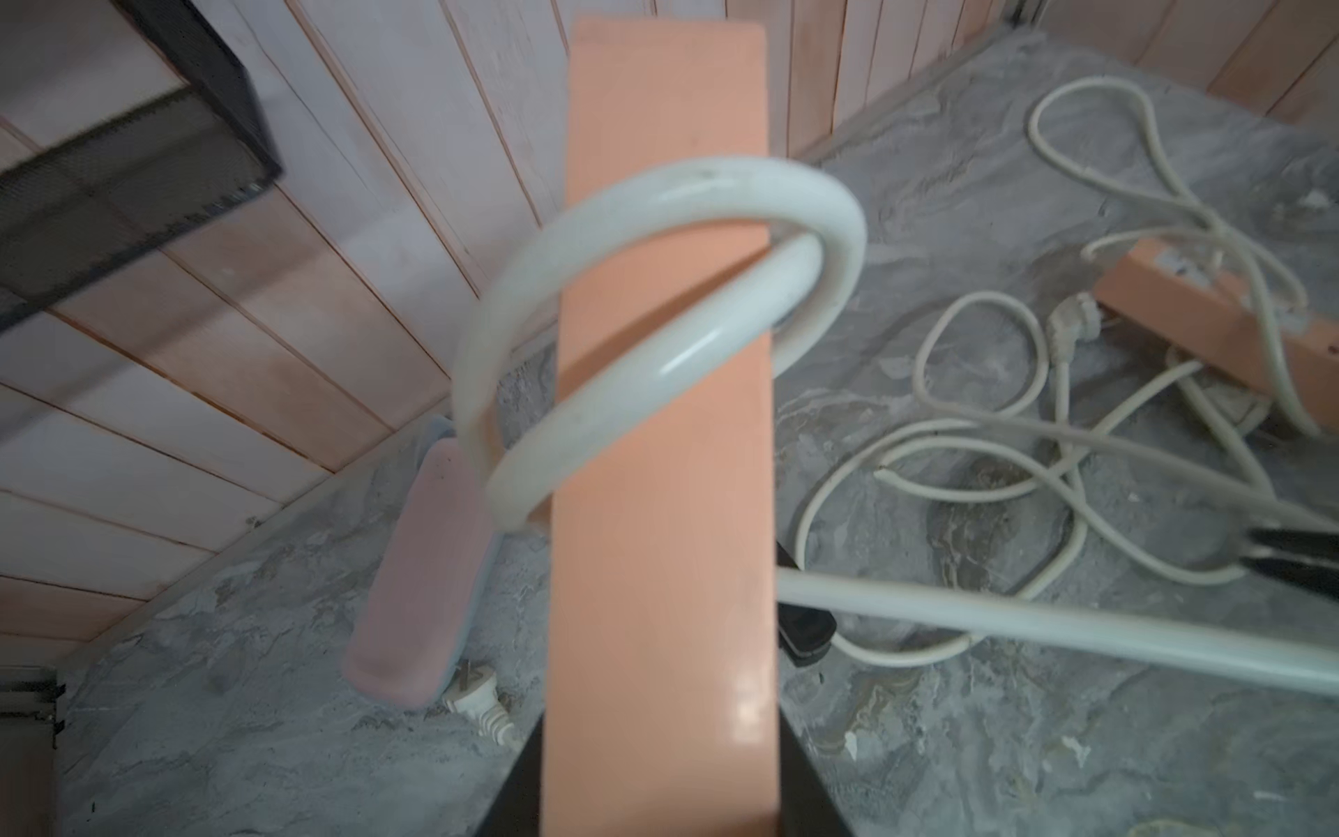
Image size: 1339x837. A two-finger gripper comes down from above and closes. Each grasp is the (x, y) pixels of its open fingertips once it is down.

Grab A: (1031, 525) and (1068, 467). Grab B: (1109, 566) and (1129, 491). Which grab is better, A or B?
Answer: A

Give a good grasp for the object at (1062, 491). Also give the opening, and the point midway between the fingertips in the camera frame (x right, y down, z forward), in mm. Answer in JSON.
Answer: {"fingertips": [[1034, 529], [1057, 459]], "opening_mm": 51, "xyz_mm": [252, 39, 303]}

